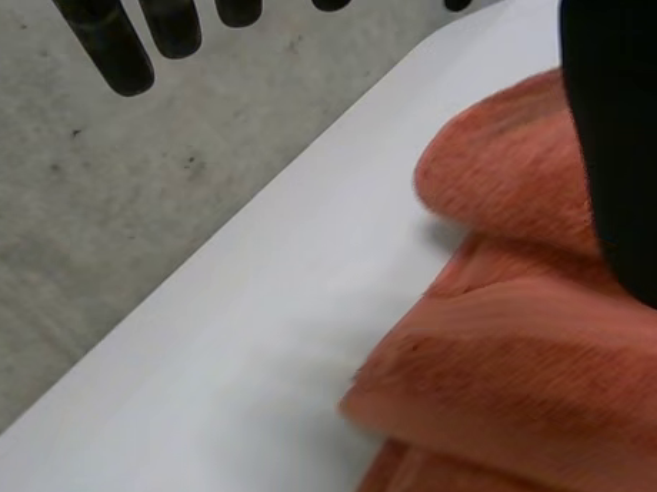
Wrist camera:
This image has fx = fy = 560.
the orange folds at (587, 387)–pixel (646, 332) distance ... 2.4 cm
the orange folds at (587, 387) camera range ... 15.1 cm
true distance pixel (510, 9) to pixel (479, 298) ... 56.8 cm
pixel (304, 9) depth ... 68.7 cm
